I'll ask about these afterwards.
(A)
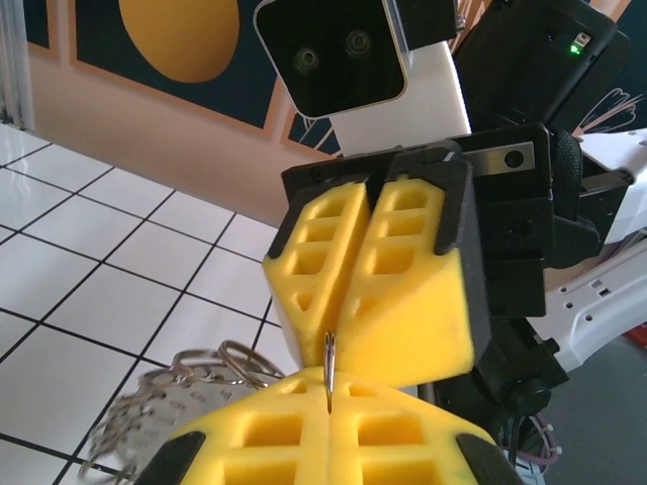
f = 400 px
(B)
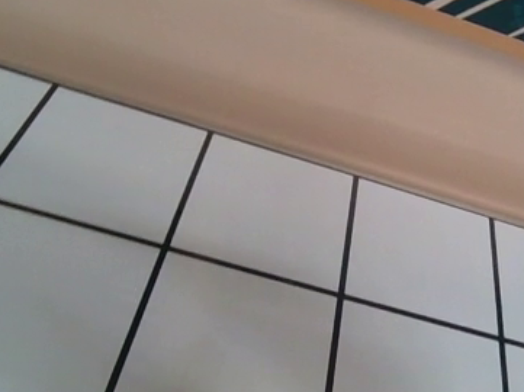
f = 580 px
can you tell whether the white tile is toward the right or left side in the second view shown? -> Right
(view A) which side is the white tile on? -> Left
